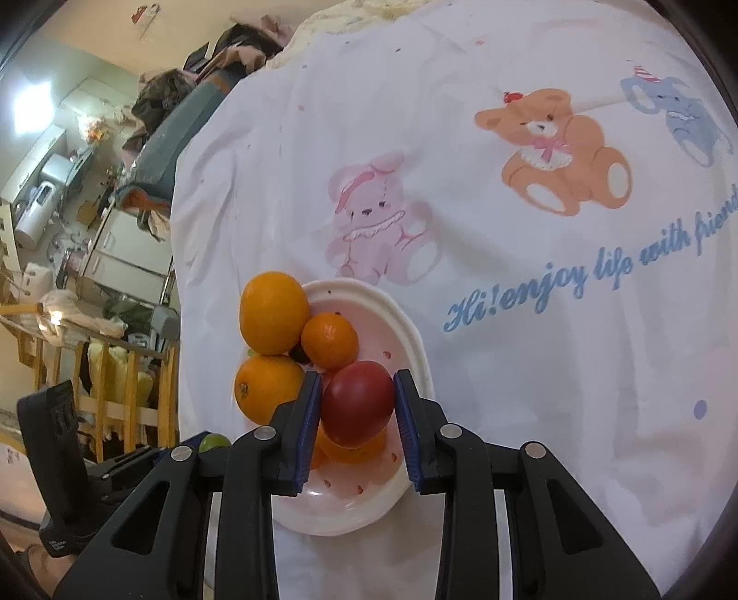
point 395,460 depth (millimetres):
161
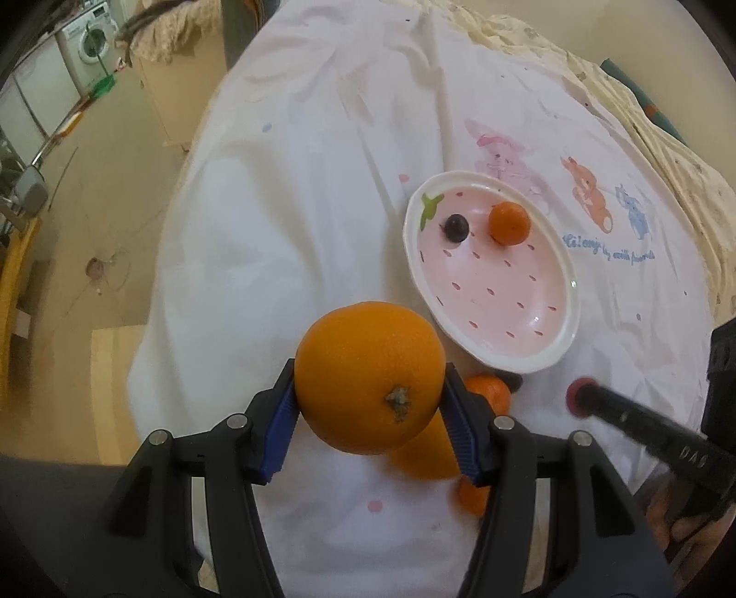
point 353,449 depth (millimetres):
91
